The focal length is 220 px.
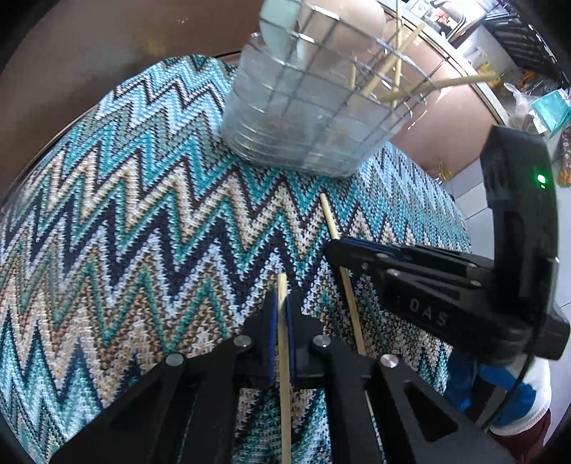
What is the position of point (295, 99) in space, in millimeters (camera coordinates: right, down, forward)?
(7, -78, 102)

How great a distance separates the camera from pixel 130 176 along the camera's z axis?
12.1 centimetres

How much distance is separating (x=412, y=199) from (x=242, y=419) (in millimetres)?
289

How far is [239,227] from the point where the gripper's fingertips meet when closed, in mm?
52

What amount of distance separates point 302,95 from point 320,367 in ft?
0.420

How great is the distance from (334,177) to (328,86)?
0.095m

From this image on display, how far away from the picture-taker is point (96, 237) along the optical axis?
0.098 metres

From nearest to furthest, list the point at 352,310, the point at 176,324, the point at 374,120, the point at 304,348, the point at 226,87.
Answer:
1. the point at 304,348
2. the point at 176,324
3. the point at 374,120
4. the point at 352,310
5. the point at 226,87

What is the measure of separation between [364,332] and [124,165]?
216 millimetres

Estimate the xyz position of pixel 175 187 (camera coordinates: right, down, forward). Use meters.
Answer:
(-0.072, -0.036, 0.132)

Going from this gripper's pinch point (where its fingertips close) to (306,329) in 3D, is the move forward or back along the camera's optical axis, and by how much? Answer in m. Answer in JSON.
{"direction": "back", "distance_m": 0.042}

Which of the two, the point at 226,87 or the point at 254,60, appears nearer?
the point at 254,60

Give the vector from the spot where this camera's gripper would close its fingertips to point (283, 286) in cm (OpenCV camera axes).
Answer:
(0.1, -0.6, 0.0)

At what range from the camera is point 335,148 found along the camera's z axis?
14.5 centimetres

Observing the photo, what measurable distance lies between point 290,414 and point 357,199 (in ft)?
0.604

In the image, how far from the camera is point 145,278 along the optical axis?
0.342 feet

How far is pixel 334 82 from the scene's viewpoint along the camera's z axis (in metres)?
0.093

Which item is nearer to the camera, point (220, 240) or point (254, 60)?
point (254, 60)

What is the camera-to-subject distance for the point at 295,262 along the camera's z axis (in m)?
0.145

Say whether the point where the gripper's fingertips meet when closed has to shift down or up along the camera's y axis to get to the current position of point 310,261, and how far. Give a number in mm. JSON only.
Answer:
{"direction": "up", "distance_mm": 20}

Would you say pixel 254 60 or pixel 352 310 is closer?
pixel 254 60

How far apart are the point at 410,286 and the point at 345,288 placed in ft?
0.213

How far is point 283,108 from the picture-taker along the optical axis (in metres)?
0.108

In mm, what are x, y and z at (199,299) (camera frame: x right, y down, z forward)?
(-47, 33, 113)

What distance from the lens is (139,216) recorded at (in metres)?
0.115

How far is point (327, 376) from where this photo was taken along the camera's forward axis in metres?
0.063

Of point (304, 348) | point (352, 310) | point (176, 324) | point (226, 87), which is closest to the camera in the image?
point (304, 348)
